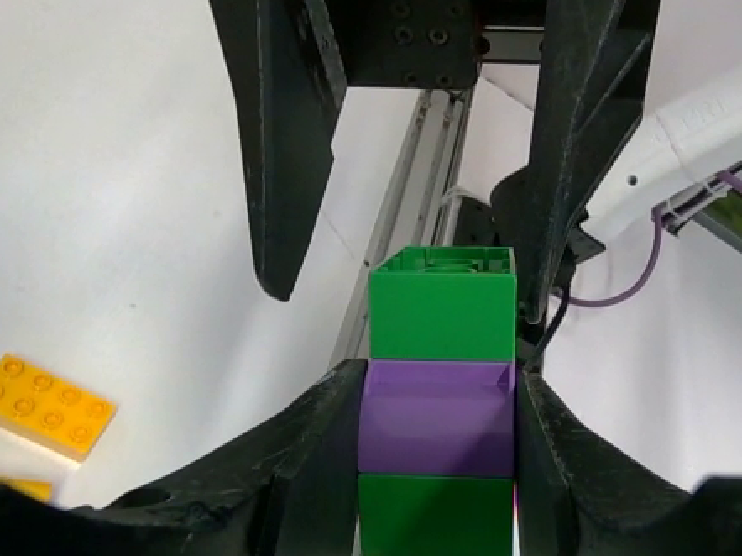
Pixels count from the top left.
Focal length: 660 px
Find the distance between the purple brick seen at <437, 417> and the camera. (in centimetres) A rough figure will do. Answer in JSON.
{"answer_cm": 13}
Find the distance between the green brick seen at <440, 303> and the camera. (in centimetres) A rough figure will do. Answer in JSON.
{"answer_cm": 14}
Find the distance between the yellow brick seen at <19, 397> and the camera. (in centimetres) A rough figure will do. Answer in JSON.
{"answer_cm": 35}
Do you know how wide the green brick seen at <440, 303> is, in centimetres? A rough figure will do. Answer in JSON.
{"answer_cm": 3}
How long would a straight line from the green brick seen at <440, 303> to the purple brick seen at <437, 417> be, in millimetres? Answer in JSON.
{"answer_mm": 25}
